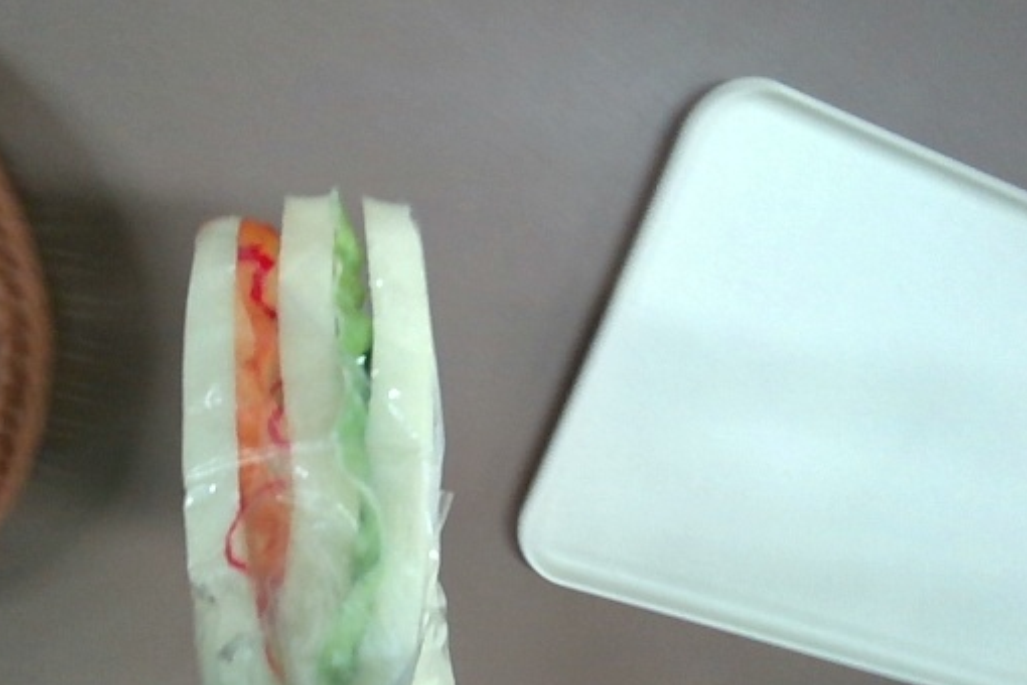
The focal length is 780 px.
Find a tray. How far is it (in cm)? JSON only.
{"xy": [834, 391], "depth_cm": 41.0}
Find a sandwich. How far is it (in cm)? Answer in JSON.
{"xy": [315, 510], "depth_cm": 11.2}
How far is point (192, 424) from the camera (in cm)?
11.7
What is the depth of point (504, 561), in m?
0.420
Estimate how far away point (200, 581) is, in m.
0.111
